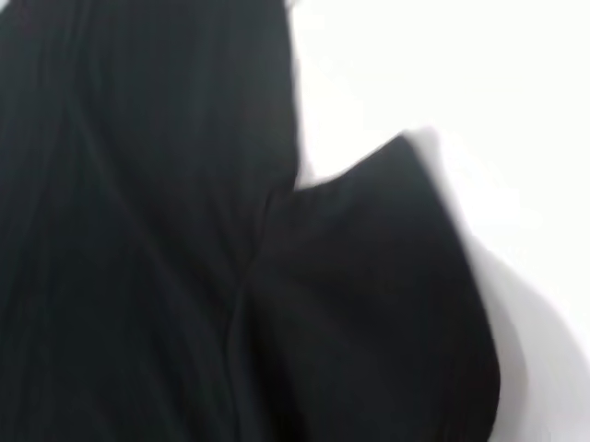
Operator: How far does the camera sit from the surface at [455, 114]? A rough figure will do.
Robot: 260 millimetres.
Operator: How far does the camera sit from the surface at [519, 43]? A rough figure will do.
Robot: 251 millimetres.
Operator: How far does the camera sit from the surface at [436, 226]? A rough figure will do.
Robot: 249 millimetres.
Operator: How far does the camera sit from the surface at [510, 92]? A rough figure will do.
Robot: 247 millimetres.
